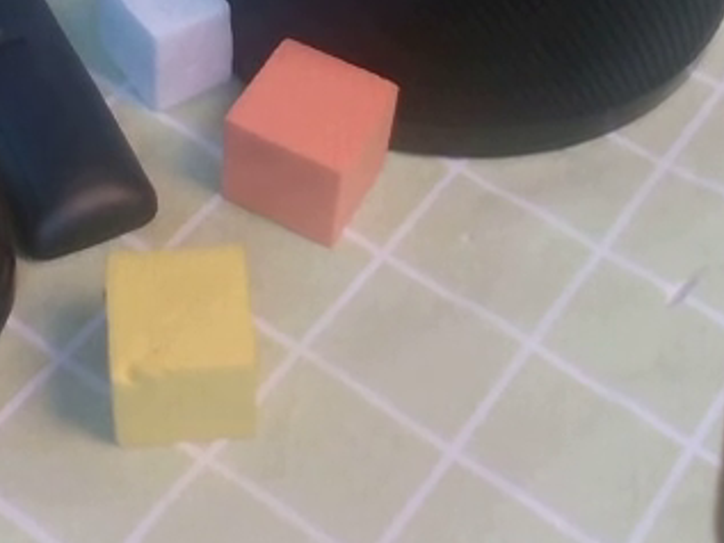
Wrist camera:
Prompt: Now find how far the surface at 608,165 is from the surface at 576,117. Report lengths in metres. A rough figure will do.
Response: 0.02 m or so.

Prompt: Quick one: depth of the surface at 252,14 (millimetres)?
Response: Looks like 386 mm.

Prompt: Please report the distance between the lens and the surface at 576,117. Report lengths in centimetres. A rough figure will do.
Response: About 40 cm.

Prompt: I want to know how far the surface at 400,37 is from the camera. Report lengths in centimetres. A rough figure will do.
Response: Around 37 cm.

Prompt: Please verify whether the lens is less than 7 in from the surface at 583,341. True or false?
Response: false

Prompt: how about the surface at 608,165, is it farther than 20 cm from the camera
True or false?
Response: true

